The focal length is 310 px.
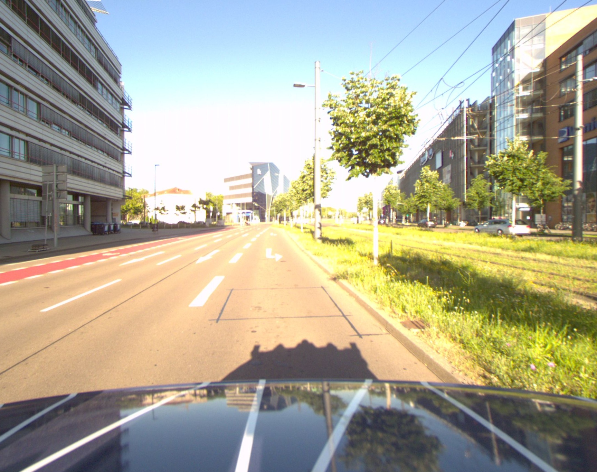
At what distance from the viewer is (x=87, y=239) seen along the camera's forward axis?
84.2 feet

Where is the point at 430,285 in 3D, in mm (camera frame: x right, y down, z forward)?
(3009, 1141, 7857)

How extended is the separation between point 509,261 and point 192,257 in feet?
43.8

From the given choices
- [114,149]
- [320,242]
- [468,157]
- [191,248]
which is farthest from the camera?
[468,157]

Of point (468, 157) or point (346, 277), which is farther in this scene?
point (468, 157)

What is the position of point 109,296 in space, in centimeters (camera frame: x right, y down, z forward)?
(-440, 140, 686)

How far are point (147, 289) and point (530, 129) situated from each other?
6079 centimetres

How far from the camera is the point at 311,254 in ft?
44.2

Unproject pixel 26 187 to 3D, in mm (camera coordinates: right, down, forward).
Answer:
(-20651, -3654, 21336)

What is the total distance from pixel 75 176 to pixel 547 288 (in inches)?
1277

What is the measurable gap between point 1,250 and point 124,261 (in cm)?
997

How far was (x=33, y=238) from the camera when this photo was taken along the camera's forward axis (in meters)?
21.2

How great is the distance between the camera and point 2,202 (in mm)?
18247

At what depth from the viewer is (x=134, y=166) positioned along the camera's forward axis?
43.0 meters

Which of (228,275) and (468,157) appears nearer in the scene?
(228,275)

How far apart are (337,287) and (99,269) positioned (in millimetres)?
9049

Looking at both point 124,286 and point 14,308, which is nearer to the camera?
point 14,308

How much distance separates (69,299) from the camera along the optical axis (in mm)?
6650

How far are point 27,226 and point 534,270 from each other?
29.9 m

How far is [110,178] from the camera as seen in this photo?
34353mm

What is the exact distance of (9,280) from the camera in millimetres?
9079

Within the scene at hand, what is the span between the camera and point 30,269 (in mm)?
11302

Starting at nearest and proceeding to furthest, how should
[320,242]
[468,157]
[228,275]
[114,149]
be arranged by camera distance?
[228,275], [320,242], [114,149], [468,157]
